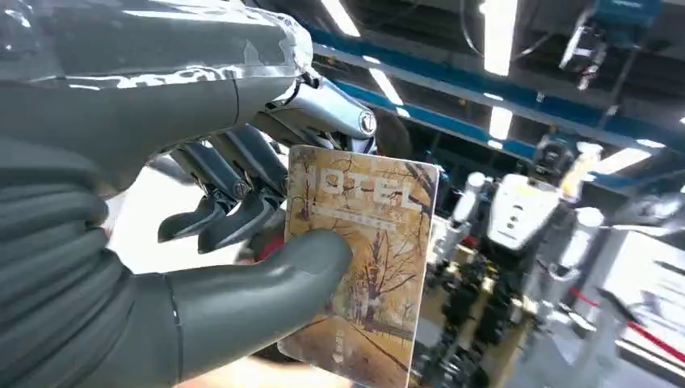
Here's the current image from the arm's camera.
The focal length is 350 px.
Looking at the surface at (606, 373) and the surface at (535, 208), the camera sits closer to the surface at (535, 208).
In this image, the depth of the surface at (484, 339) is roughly 1.7m.
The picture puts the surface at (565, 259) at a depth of 1.6m.
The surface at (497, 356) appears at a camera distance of 1.8m.
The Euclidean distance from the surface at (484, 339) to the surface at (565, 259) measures 0.6m.
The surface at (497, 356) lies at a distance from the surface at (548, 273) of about 0.6m.
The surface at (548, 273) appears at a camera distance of 1.6m.
